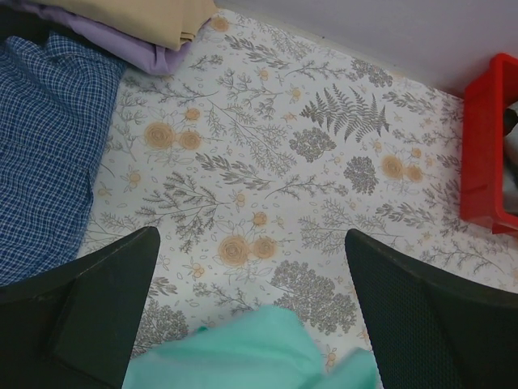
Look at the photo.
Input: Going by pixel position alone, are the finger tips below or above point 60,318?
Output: above
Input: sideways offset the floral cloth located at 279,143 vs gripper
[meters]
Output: right: 0.039
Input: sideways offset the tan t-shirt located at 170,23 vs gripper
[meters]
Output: left: 0.094
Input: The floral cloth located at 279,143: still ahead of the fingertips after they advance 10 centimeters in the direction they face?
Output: yes
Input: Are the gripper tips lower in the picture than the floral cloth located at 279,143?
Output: yes
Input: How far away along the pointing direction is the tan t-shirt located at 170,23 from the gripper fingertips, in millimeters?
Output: 298
